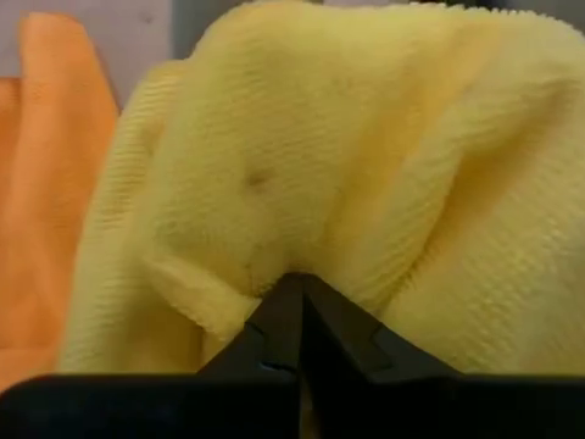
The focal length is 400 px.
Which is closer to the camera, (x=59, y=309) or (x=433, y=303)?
(x=433, y=303)

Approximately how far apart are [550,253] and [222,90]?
7.7cm

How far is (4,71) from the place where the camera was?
0.647 ft

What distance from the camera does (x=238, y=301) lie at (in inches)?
3.71

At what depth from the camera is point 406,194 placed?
91 millimetres

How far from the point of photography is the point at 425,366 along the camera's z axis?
0.203ft

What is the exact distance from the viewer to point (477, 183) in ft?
0.299

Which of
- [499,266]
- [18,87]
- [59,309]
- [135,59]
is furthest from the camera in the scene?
[135,59]

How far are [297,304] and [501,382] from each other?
2.04 inches

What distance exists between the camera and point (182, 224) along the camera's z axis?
0.302 feet

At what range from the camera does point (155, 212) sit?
0.301 ft

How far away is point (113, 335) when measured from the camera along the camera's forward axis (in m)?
0.092

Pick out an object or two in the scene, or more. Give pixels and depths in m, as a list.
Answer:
- yellow towel [238,274]: 0.099 m

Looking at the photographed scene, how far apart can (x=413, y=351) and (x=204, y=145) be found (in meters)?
0.062

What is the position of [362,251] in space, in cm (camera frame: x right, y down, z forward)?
(1.6, 0.8, 9.5)

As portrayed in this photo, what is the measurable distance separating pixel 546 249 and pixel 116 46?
0.678ft

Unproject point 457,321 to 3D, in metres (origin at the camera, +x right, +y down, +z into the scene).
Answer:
(0.035, 0.022, 0.086)

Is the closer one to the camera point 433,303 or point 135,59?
point 433,303
